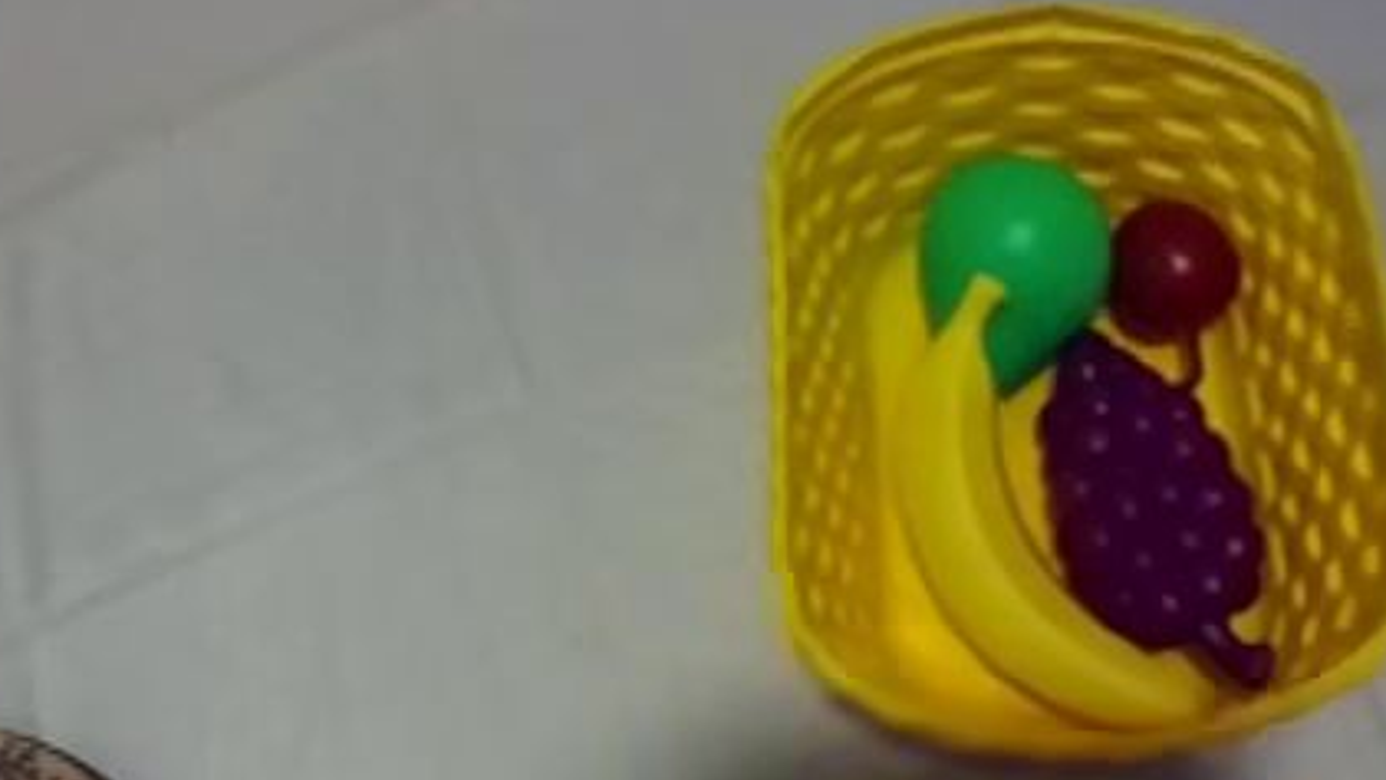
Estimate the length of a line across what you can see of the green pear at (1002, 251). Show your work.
Real size ≈ 6.4 cm
Endpoints: (938, 187), (1077, 327)
Apparent size = √((1077 - 938)² + (327 - 187)²) = 197 px
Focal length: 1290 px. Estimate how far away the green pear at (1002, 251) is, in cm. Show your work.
Depth = focal length · real size / apparent size = 1290 · 6.4 / 197 = 41.9 cm
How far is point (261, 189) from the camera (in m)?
0.509
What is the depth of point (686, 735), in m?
0.415
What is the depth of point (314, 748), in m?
0.436
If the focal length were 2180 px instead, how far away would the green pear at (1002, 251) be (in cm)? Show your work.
Depth = focal length · real size / apparent size = 2180 · 6.4 / 197 = 70.8 cm
